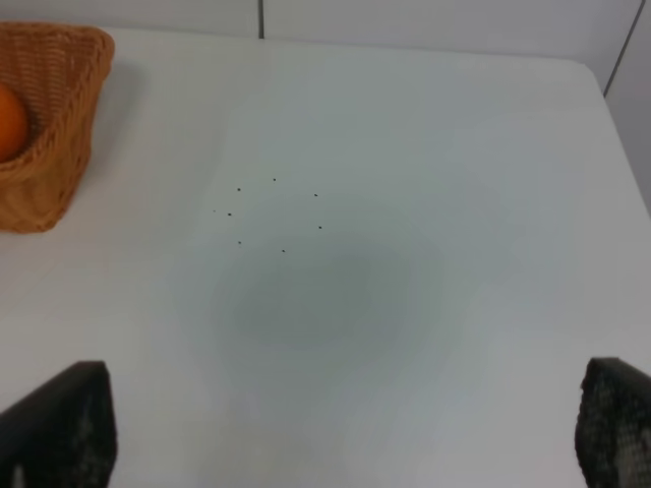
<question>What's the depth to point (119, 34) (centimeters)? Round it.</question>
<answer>Around 69 centimeters</answer>
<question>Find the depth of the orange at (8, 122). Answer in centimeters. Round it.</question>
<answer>Around 53 centimeters</answer>
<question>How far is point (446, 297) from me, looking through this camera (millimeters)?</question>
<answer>Around 471 millimeters</answer>
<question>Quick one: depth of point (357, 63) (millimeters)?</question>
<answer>Around 674 millimeters</answer>
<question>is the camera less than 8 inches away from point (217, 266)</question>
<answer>No</answer>
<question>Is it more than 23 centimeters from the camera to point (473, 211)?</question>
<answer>Yes</answer>
